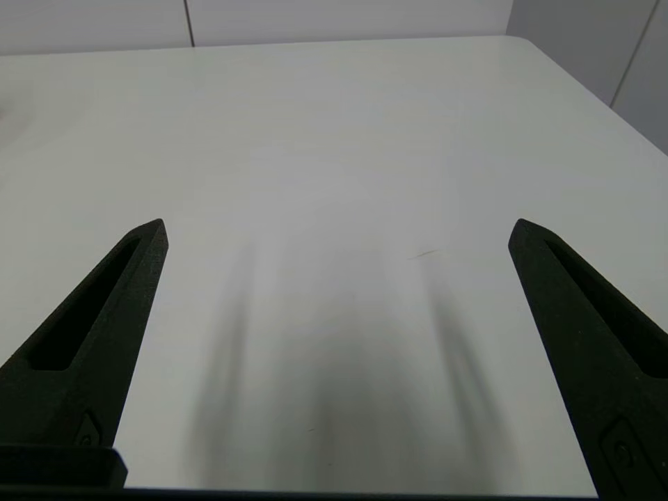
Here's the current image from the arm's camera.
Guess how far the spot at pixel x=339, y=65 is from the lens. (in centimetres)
Depth: 52.0 cm.
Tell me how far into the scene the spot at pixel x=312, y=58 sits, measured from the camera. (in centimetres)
Maybe 54.1 cm.
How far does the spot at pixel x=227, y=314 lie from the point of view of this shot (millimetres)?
That's 228 mm.
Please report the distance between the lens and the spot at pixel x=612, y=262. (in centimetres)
That's 26.0 cm.
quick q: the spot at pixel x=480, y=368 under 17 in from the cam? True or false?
true
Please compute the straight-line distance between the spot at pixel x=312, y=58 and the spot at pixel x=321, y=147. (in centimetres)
The distance is about 23.0 cm.
